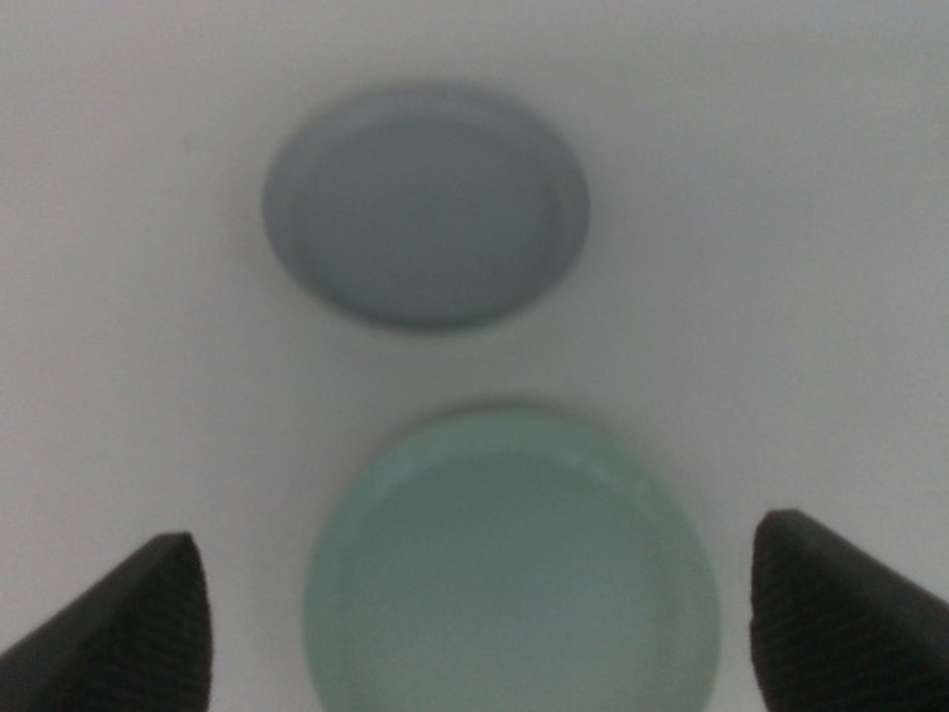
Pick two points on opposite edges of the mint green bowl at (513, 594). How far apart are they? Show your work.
Real size: about 18.7 cm
Edges: (313, 561), (706, 561)
Size in pixels = 706 - 313 = 393 px
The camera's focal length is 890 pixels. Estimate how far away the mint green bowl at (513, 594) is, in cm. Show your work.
Depth = focal length * real size / size in pixels = 890 * 18.7 / 393 = 42.3 cm
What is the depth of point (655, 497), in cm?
44.4
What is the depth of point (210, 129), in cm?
55.0
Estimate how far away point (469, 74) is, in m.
0.585
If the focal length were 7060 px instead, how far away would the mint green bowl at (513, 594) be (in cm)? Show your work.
Depth = focal length * real size / size in pixels = 7060 * 18.7 / 393 = 335.9 cm
